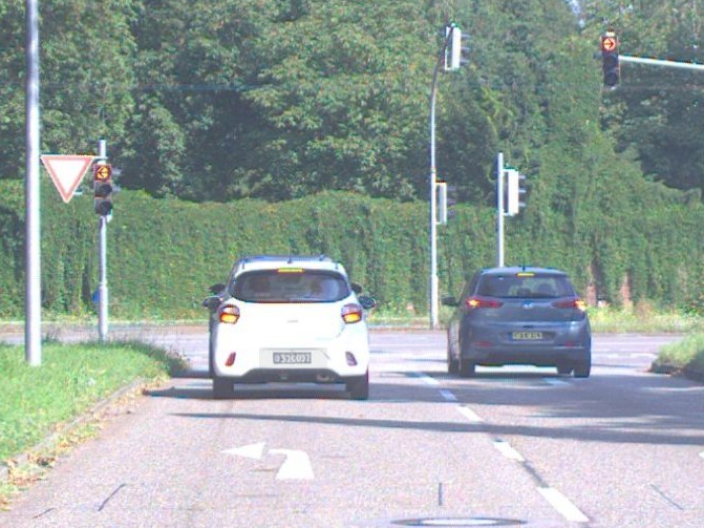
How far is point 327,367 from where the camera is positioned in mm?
37961

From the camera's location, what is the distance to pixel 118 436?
29874 mm

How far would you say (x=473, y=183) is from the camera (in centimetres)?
7868

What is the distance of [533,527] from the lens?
777 inches

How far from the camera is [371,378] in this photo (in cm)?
3835
